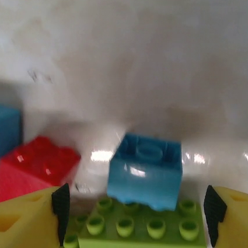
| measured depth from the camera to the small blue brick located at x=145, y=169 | 10.2 cm. |
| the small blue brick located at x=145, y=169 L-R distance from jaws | Right by 0.4 cm. |
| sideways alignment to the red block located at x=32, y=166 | Left by 5.2 cm. |
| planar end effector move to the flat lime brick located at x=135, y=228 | Left by 0.0 cm, down by 3.4 cm. |
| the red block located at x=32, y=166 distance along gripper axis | 2.3 cm. |
